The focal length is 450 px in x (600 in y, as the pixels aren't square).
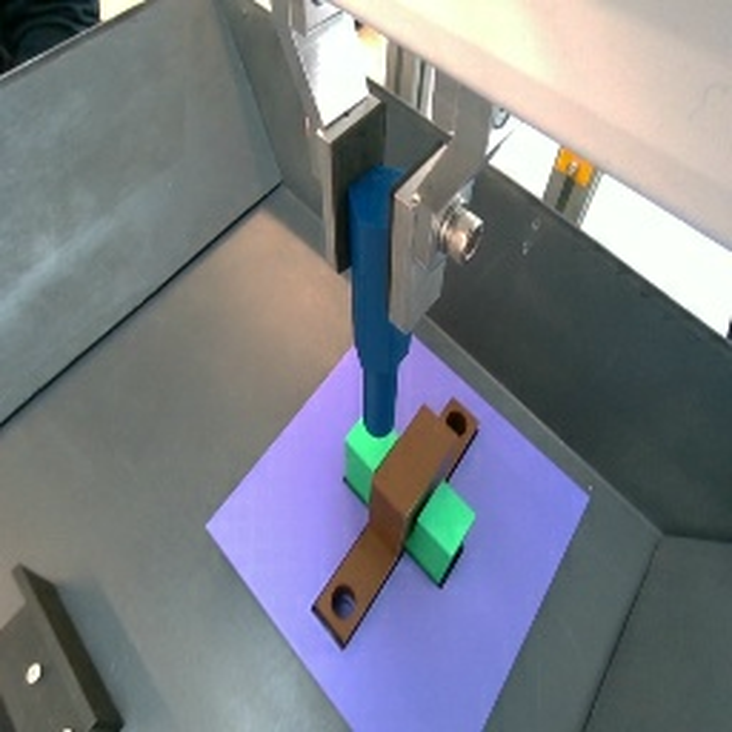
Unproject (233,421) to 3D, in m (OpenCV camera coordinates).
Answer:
(-0.130, 0.044, 0.463)

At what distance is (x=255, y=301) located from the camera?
0.528 meters

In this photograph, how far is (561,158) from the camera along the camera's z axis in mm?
414

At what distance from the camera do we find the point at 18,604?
0.387m

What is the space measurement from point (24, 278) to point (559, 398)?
1.827 feet

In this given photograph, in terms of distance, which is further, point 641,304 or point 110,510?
point 110,510

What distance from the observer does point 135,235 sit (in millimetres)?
514

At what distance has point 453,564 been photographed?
1.162 ft

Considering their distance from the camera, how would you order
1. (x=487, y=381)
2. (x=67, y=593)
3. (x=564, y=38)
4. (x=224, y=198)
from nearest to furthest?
(x=564, y=38), (x=67, y=593), (x=487, y=381), (x=224, y=198)

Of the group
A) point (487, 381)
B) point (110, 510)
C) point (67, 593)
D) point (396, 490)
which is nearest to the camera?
point (396, 490)

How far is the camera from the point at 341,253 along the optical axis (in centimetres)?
14.9

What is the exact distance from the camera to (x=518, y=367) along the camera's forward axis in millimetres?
465

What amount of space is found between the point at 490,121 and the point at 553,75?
1.22 inches

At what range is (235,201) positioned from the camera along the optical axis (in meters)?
0.575

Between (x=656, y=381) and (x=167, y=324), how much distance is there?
0.496 meters

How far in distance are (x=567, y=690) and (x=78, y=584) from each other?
428 millimetres

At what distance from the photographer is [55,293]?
47.4 cm

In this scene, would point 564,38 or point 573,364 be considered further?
point 573,364

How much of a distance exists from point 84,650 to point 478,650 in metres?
0.321

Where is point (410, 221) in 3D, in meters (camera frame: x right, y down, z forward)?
(0.013, -0.027, 0.112)

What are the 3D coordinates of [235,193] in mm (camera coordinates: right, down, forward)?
(-157, -167, 575)

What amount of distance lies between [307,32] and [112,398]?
1.452 ft
